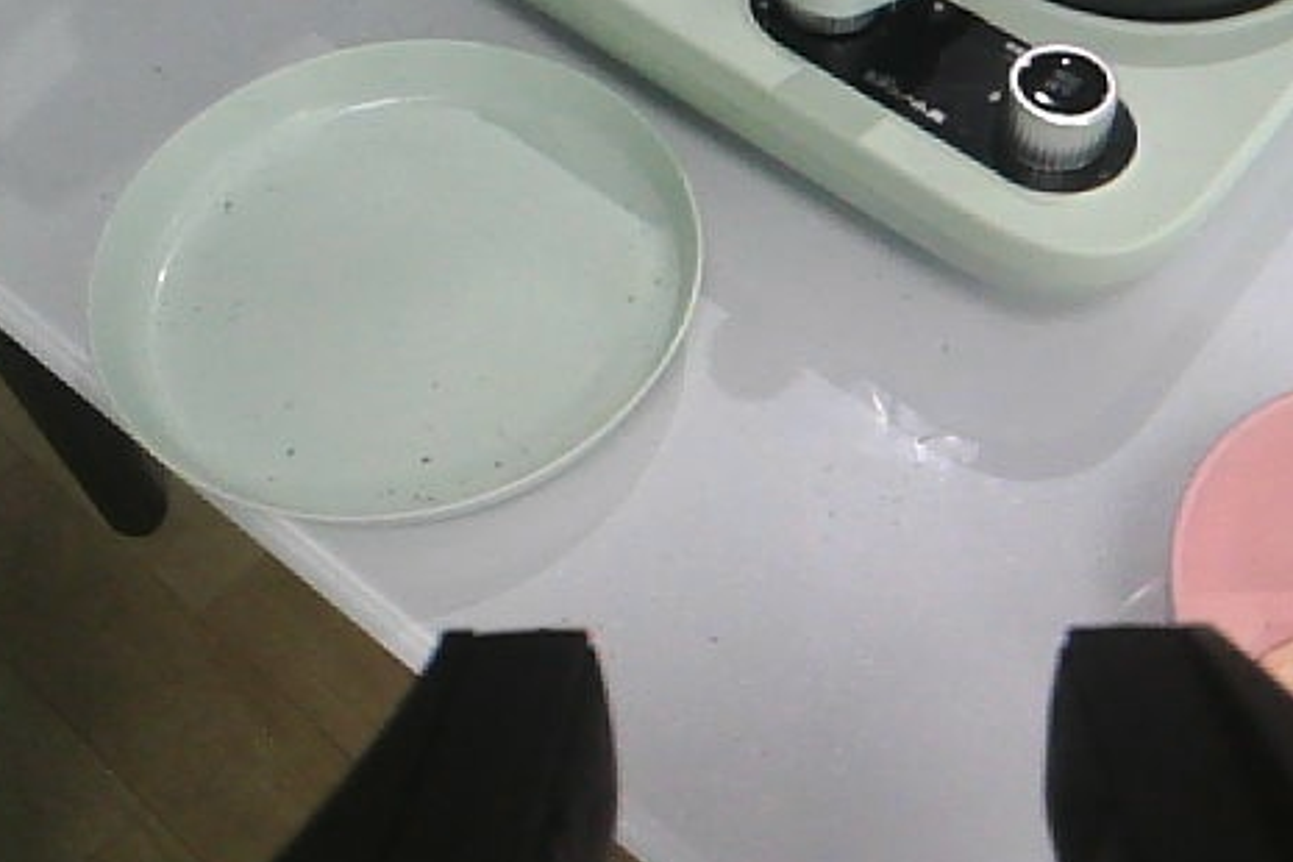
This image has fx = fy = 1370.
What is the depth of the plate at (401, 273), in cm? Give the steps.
Physical size ≈ 18.6 cm
Opposite edges: (93, 280), (699, 280)
Size in the image = 699 − 93 = 606 px
Distance = focal length × physical size ÷ size in the image = 1370 × 18.6 ÷ 606 = 42.0 cm
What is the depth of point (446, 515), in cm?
38.7
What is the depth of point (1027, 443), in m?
0.423
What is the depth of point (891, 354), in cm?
43.9
